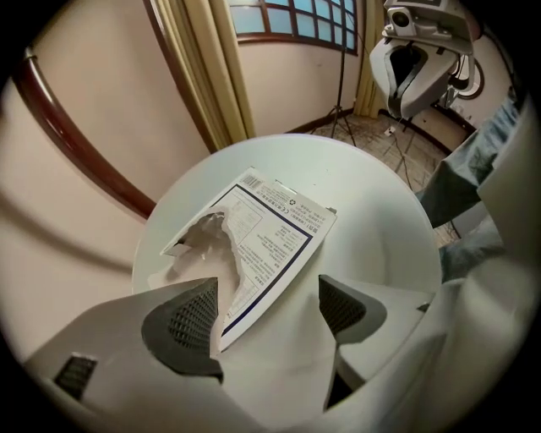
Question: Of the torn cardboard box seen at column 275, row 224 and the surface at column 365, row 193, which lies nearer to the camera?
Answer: torn cardboard box seen at column 275, row 224

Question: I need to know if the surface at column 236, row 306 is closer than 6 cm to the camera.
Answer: No.

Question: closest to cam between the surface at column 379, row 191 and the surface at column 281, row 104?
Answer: surface at column 379, row 191

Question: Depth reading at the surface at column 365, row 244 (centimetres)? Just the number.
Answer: 12.8

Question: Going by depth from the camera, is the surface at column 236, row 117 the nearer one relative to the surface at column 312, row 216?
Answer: No.

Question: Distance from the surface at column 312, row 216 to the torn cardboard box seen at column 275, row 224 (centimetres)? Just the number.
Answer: 3.6

